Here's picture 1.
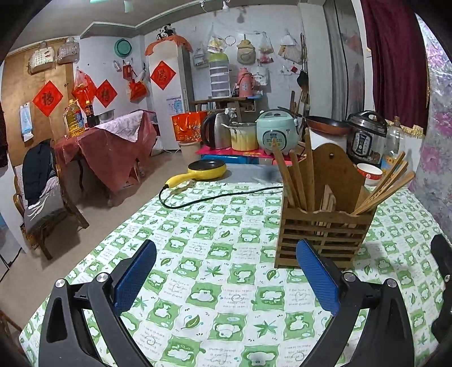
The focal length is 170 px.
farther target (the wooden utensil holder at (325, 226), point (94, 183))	Point (94, 183).
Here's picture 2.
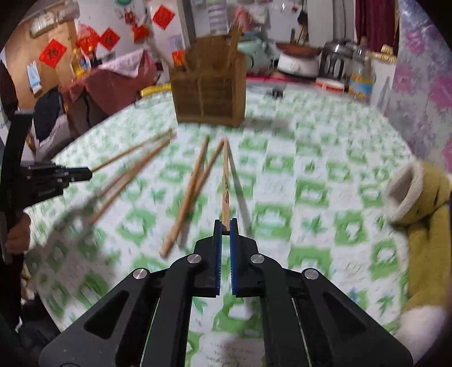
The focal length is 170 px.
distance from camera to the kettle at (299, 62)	64 cm.
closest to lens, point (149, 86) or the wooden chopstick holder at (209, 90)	The wooden chopstick holder at (209, 90).
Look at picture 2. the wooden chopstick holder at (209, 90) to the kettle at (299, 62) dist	65 cm.
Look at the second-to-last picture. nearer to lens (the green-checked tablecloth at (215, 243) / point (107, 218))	The green-checked tablecloth at (215, 243).
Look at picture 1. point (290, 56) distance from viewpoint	160 cm.
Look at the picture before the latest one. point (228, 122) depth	95 cm.
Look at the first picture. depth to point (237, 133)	89 cm.
